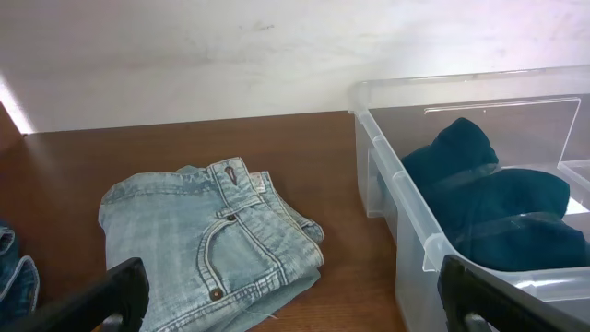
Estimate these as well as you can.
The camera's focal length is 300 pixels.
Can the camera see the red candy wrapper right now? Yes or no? no
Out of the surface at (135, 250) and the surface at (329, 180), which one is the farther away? surface at (329, 180)
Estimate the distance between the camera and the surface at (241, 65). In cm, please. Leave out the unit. 56.7
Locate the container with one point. (405, 217)
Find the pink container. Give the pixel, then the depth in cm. not found
